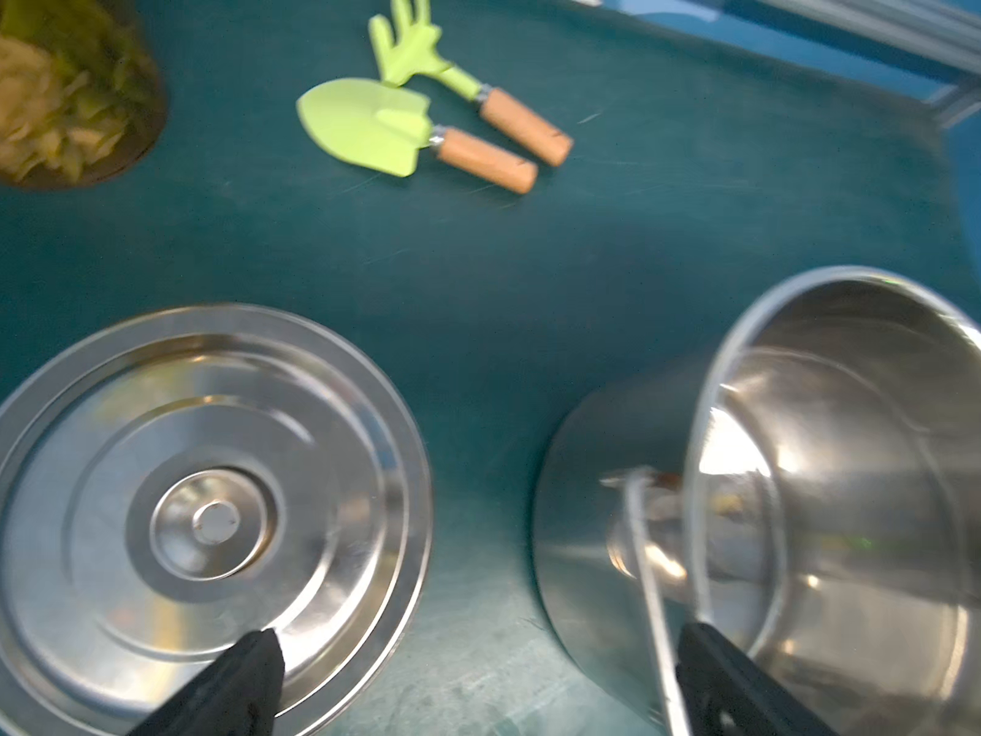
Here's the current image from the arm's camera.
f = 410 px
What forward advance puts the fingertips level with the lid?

12.8 cm

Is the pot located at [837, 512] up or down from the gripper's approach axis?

down

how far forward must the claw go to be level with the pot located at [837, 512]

17.8 cm

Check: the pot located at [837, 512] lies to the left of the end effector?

no

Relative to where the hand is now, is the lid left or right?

left

